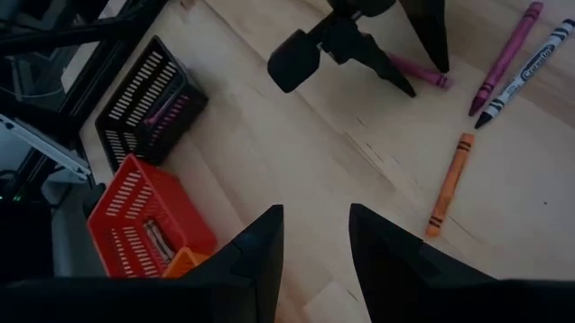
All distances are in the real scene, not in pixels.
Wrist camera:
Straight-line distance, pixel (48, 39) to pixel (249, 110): 0.344 m.
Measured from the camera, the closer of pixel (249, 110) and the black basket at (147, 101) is pixel (249, 110).
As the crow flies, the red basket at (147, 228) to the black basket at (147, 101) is 0.182 m.
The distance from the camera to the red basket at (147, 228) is 0.378 m.
